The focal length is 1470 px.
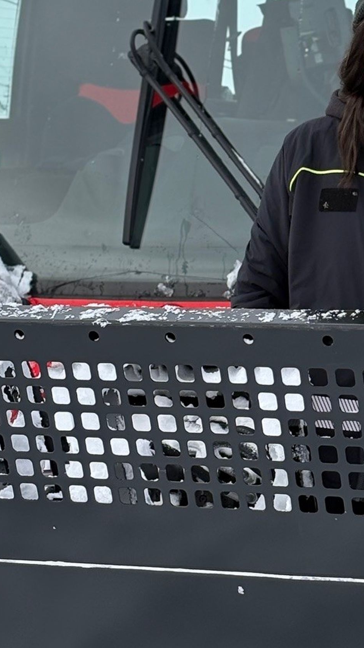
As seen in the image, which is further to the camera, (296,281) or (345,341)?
(296,281)

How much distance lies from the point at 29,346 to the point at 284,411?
421 mm

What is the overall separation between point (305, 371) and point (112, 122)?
1.81 metres

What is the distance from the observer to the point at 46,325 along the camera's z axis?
2304mm

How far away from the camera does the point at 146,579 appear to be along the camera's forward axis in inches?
95.2

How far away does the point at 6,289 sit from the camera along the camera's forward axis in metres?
3.75

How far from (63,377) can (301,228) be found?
25.2 inches

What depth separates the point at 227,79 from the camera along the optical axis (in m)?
3.76

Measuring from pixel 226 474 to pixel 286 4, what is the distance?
1.85 metres

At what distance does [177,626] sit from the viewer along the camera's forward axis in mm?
2421

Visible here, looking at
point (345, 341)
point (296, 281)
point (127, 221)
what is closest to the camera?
point (345, 341)

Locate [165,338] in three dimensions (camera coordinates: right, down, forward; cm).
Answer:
(-2, 2, 225)

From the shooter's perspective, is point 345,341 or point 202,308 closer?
point 345,341

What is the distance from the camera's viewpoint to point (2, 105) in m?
3.99

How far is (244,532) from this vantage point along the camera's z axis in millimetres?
2334

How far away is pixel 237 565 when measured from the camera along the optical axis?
235cm

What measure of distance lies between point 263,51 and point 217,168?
356mm

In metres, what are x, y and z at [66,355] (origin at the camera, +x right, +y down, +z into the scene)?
(-0.18, 0.05, 2.31)

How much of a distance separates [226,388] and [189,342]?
9 cm

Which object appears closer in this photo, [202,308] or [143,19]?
[202,308]

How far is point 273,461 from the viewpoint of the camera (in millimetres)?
2269

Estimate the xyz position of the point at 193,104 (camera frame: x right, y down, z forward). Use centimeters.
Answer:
(3, -56, 373)

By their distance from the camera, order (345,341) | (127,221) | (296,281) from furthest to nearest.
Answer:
1. (127,221)
2. (296,281)
3. (345,341)
